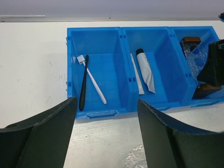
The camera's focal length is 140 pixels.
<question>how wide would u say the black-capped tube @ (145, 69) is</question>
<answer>3.1 cm</answer>
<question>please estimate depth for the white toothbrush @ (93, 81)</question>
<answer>41.6 cm</answer>
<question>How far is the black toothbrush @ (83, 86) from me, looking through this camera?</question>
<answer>40.8 cm</answer>
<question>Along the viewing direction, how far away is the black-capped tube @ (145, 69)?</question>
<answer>43.7 cm</answer>
